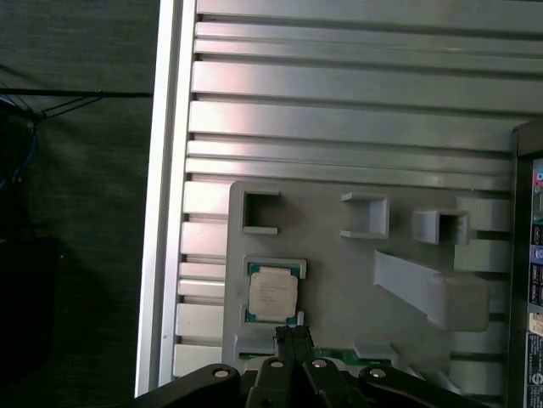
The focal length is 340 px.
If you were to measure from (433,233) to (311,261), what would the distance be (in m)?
0.109

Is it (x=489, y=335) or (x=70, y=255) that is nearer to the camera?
(x=489, y=335)

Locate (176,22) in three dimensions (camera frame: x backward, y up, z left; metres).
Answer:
(-0.335, 0.185, 0.094)

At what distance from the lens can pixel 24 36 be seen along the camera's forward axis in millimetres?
1213

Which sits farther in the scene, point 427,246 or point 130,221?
point 130,221

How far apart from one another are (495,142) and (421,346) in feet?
0.693

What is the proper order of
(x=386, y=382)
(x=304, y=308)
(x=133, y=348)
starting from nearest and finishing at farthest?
(x=386, y=382) < (x=304, y=308) < (x=133, y=348)

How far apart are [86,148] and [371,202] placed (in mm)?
1166

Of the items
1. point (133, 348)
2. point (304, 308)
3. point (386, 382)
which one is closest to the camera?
point (386, 382)

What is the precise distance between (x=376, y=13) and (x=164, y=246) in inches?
12.38

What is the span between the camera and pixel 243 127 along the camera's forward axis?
332 millimetres

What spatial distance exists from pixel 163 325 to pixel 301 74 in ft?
0.924

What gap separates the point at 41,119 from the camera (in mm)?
1089

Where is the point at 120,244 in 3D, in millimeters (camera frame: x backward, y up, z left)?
(-1171, -129, 523)

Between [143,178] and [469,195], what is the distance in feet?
3.510

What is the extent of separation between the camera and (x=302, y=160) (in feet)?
1.085

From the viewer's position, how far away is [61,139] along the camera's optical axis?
1191 mm

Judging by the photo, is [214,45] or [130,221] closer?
[214,45]

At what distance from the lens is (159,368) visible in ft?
1.080

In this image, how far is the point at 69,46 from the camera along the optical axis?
120.9cm

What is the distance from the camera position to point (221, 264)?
0.330 metres

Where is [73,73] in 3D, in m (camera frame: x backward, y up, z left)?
(-1.207, 0.485, 0.712)

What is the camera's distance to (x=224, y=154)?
33.2 cm
